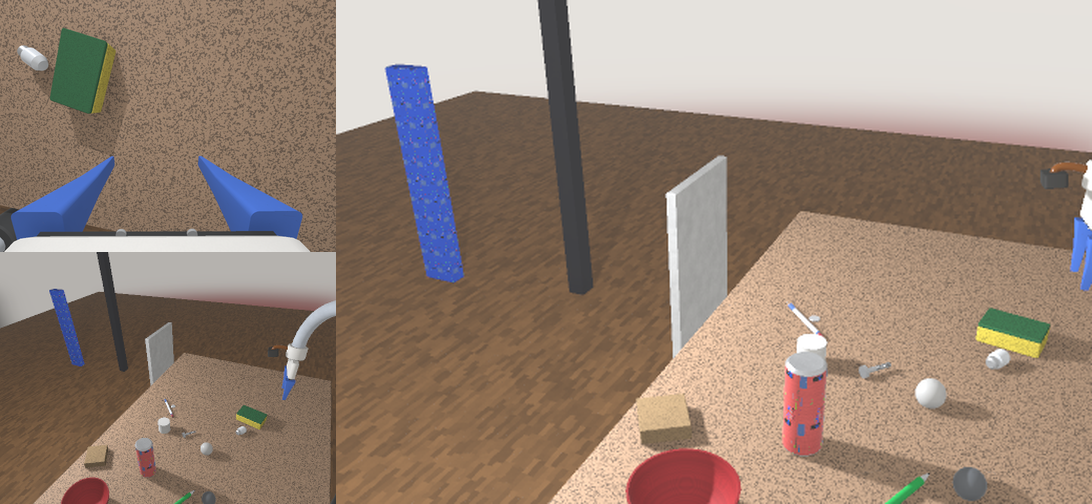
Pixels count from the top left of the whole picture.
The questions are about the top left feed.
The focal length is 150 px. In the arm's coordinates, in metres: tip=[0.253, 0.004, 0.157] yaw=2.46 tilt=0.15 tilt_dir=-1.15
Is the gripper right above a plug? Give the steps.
Plug: at (33, 58)
Going straight down, the gripper lands at: (162, 143)
Offset right in the picture ~ -0.187 m
Offset up in the picture ~ 0.130 m
Picture right, in the arm's axes = (cos(yaw), sin(yaw)) = (cos(2.46), sin(2.46)) = (-0.777, 0.630)
Picture up, in the arm's axes = (-sin(yaw), cos(yaw)) = (-0.630, -0.777)
Move = offset right * picture right + offset up * picture up = -0.187 * (-0.777, 0.630) + 0.130 * (-0.630, -0.777) = (0.063, -0.219) m
Target = tip + move = (0.253, 0.004) + (0.063, -0.219) = (0.316, -0.215) m
Distance to move = sqrt(0.063**2 + (-0.219)**2) = 0.228 m
Lined up (within 0.02 m)? 0.228 >= 0.02, so no
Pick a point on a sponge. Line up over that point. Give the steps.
Sponge: at (82, 71)
Going straight down, the gripper lands at: (162, 143)
Offset right in the picture ~ -0.105 m
Offset up in the picture ~ 0.108 m
Picture right, in the arm's axes = (cos(yaw), sin(yaw)) = (cos(2.46), sin(2.46)) = (-0.777, 0.630)
Picture up, in the arm's axes = (-sin(yaw), cos(yaw)) = (-0.630, -0.777)
Move = offset right * picture right + offset up * picture up = -0.105 * (-0.777, 0.630) + 0.108 * (-0.630, -0.777) = (0.014, -0.150) m
Target = tip + move = (0.253, 0.004) + (0.014, -0.150) = (0.267, -0.146) m
Distance to move = sqrt(0.014**2 + (-0.150)**2) = 0.151 m
Already lined up (within 0.02 m)? 0.151 >= 0.02, so no
